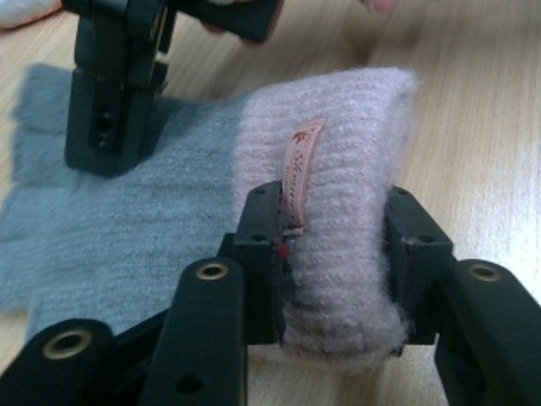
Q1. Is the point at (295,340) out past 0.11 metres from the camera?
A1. no

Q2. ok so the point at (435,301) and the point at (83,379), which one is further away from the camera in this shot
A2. The point at (435,301) is deeper.

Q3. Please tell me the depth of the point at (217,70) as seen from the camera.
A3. 0.187 metres, roughly.

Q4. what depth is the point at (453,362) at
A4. The depth is 0.066 metres.

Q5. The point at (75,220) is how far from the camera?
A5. Around 0.145 metres.

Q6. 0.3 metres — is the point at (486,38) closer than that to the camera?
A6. yes

